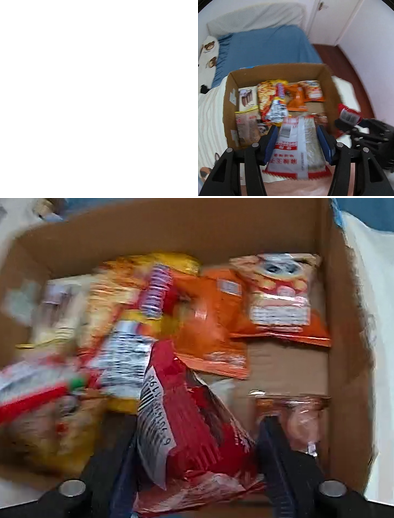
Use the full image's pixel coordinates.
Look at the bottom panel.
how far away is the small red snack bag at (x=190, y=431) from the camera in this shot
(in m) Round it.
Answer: 0.10m.
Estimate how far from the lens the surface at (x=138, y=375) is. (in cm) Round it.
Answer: 28cm.
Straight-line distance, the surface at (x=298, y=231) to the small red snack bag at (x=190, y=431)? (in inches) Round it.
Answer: 9in.
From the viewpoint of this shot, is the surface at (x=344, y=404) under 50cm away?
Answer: Yes.
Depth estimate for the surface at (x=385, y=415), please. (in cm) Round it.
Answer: 24cm.
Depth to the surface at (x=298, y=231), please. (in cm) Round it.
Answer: 26cm.
